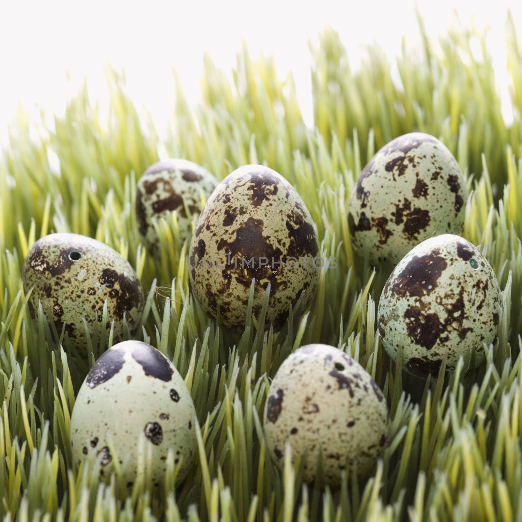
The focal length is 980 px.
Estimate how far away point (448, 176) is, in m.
0.213
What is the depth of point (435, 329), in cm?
18.5
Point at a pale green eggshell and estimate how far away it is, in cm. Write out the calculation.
Position in the image: (256, 237)
Edges: (240, 329), (262, 166)
Size in pixels = √((262 - 240)² + (329 - 166)²) = 164 px
Physical size ≈ 3.3 cm
Depth = focal length · physical size / size in pixels = 980 · 3.3 / 164 = 19.7 cm
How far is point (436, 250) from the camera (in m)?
0.188
